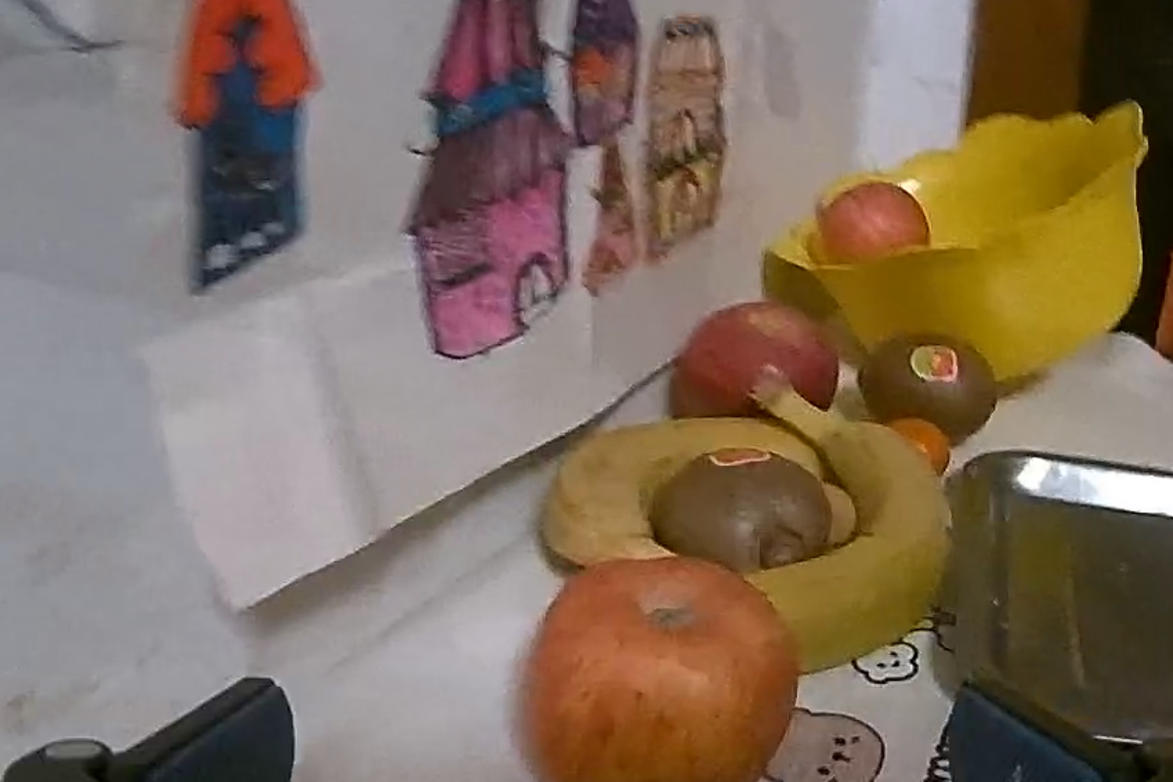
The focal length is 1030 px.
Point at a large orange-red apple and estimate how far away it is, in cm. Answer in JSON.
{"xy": [662, 676], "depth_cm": 22.4}
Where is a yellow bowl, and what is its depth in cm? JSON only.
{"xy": [1030, 264], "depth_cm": 45.1}
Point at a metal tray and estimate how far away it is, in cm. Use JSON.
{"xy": [1130, 607], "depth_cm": 34.4}
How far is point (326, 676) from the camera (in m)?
0.281
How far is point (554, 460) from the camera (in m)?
0.384
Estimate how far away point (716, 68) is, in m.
0.441
